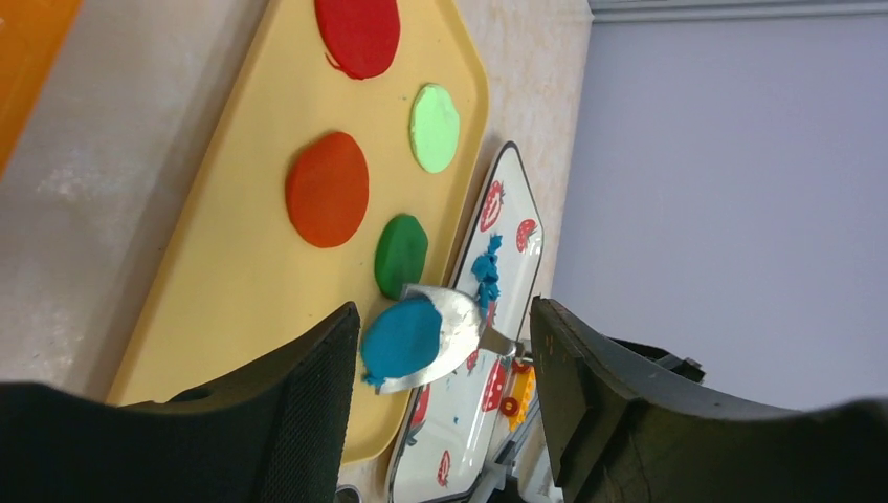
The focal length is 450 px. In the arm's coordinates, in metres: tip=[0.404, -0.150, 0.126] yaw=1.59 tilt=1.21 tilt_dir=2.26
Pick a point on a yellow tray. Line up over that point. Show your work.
Yellow tray: at (250, 285)
Where the gripper would land: (233, 270)
Error right in the image ≈ 0.009 m
Error up in the image ≈ -0.010 m
Image right, in the arm's axes = (cos(yaw), sin(yaw)) = (cos(1.59), sin(1.59)) = (-0.019, 1.000)
Image up, in the arm's axes = (-sin(yaw), cos(yaw)) = (-1.000, -0.019)
Move = error right × image right + error up × image up = 0.009 × (-0.019, 1.000) + (-0.010) × (-1.000, -0.019) = (0.010, 0.009) m
Target = tip + move = (0.404, -0.150) + (0.010, 0.009) = (0.414, -0.141) m
Length of the move = √(0.010² + 0.009²) = 0.013 m
Already lined up (within 0.02 m)? 0.013 < 0.02, so yes
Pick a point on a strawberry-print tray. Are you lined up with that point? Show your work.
Strawberry-print tray: at (436, 465)
Where the gripper would land: (233, 270)
Error right in the image ≈ 0.217 m
Error up in the image ≈ -0.265 m
Image right, in the arm's axes = (cos(yaw), sin(yaw)) = (cos(1.59), sin(1.59)) = (-0.019, 1.000)
Image up, in the arm's axes = (-sin(yaw), cos(yaw)) = (-1.000, -0.019)
Move = error right × image right + error up × image up = 0.217 × (-0.019, 1.000) + (-0.265) × (-1.000, -0.019) = (0.261, 0.222) m
Target = tip + move = (0.404, -0.150) + (0.261, 0.222) = (0.665, 0.072) m
Length of the move = √(0.261² + 0.222²) = 0.343 m
Lined up (within 0.02 m)? 0.343 ≥ 0.02, so no
